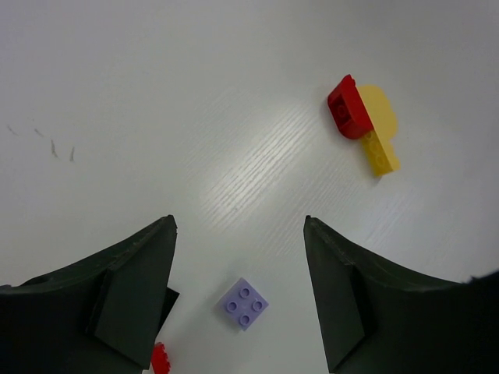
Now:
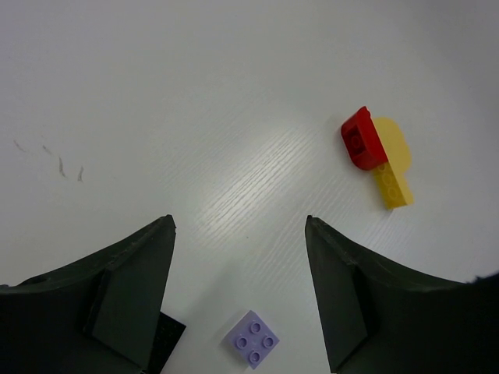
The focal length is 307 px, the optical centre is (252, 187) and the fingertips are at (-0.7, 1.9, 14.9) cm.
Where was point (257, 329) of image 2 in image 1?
[246, 294]
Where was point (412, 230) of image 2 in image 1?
[401, 196]
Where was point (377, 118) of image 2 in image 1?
[362, 87]
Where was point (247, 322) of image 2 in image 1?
[237, 288]
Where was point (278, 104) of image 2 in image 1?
[266, 79]
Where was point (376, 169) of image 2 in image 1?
[363, 137]
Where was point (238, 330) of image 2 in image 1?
[229, 295]
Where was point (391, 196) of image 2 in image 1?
[378, 164]
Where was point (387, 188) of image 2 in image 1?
[375, 156]
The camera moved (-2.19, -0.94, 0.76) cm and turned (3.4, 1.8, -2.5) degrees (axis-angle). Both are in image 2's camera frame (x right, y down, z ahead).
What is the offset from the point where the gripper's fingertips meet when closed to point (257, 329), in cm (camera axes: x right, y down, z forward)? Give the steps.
Match in image 1: (246, 294)
Lens distortion: small
Without the rotation = (246, 294) rotated by (-3.4, -1.8, 2.5) degrees = (231, 314)
Disparity in x = 231 − 257 = -26 px
Pixels from centre = 231 − 252 = -21 px
Depth = (focal length × move right − pixels from centre × move ahead) / disparity = (307 × (-2.19) − (-21) × 0.76) / (-26) = (-672.33 − (-15.96)) / (-26) = -656.37 / (-26) = 25.2 cm
Right of the camera = (x − centre x) × depth / focal length = (257 − 252) × 25.2 / 307 = 0.4 cm
Down from the camera = (y − centre y) × depth / focal length = (329 − 187) × 25.2 / 307 = 11.7 cm
From the fingertips = (right, down, depth) − fingertips = (0.4, 11.7, 25.2) − (-0.7, 1.9, 14.9) = (1.1, 9.8, 10.3) cm
Is that point where the fingertips would close? no
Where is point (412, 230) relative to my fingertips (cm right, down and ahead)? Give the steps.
Match in image 1: (401, 196)
Lens distortion: small
Without the rotation = (401, 196) rotated by (-3.4, -1.8, 2.5) degrees = (389, 220)
Disparity in x = 389 − 412 = -23 px
Pixels from centre = 389 − 252 = 137 px
Depth = (focal length × move right − pixels from centre × move ahead) / disparity = (307 × (-2.19) − 137 × 0.76) / (-23) = (-672.33 − 104.12) / (-23) = -776.45 / (-23) = 33.8 cm
Right of the camera ≈ 17.9 cm
Down from the camera ≈ 4.8 cm
From the fingertips = (right, down, depth) − fingertips = (17.9, 4.8, 33.8) − (-0.7, 1.9, 14.9) = (18.6, 2.9, 18.9) cm
Is that point where the fingertips would close? no
